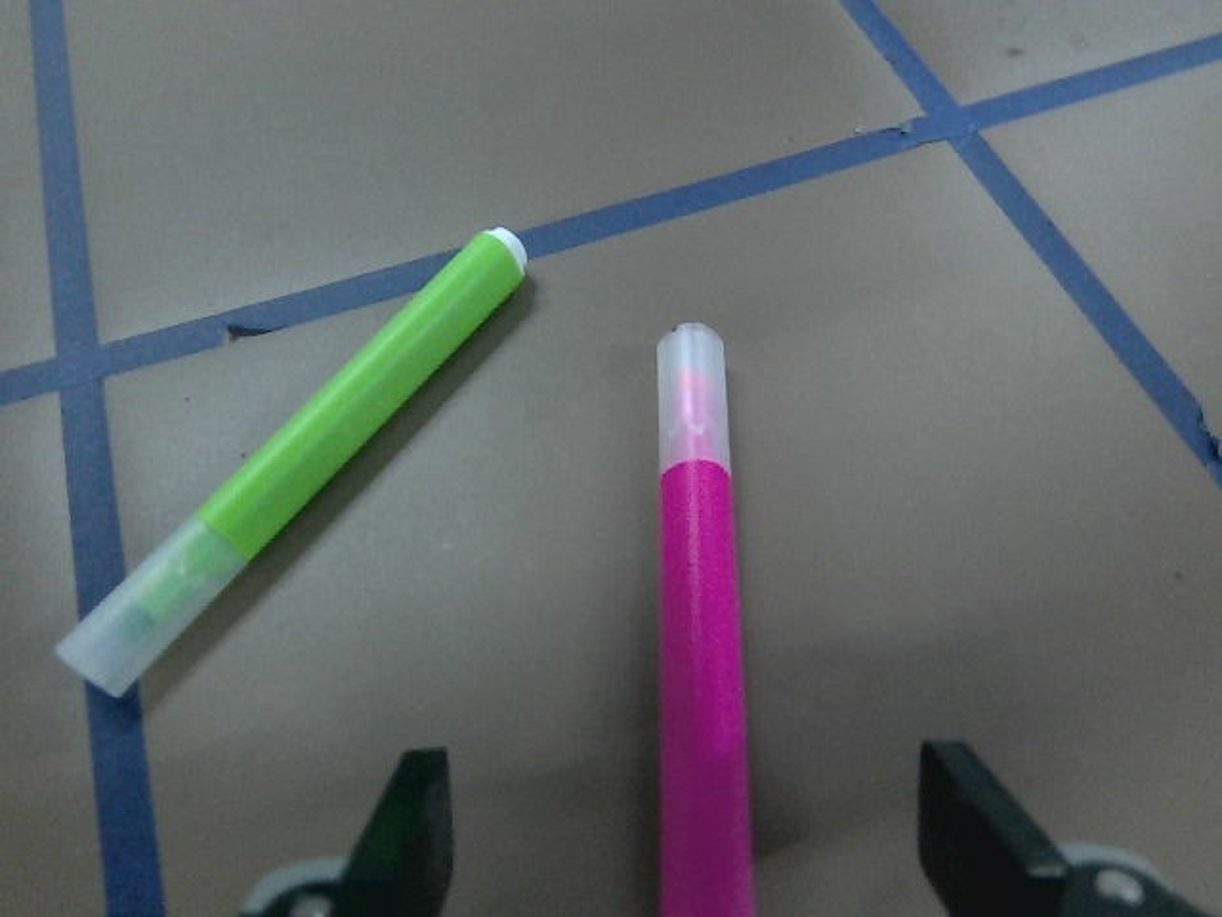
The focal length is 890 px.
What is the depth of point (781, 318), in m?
0.221
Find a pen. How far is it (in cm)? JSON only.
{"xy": [117, 640], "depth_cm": 17.2}
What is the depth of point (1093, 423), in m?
0.205
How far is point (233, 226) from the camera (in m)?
0.238
